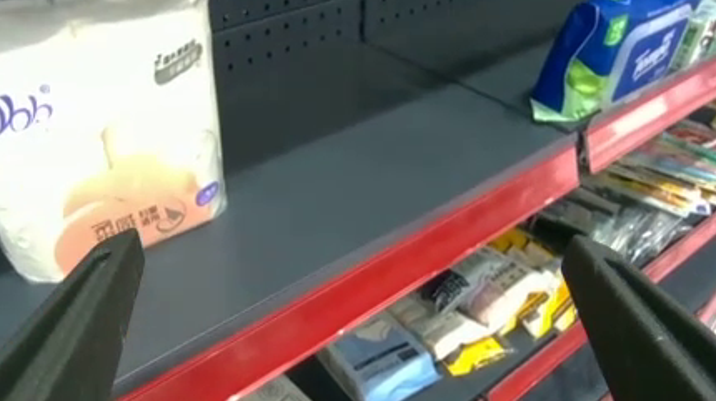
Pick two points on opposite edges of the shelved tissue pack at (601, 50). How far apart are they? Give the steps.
Physical size ≈ 15.7 cm
Edges: (536, 83), (697, 3)
Size in the image = √((697 - 536)² + (83 - 3)²) = 180 px
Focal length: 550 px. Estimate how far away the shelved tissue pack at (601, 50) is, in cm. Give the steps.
Distance from the camera = focal length · physical size / size in the image = 550 · 15.7 / 180 = 48.0 cm
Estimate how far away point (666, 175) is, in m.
1.08
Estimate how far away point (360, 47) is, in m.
0.66
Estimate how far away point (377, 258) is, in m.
0.39
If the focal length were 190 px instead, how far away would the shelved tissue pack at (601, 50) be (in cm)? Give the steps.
Distance from the camera = focal length · physical size / size in the image = 190 · 15.7 / 180 = 16.6 cm
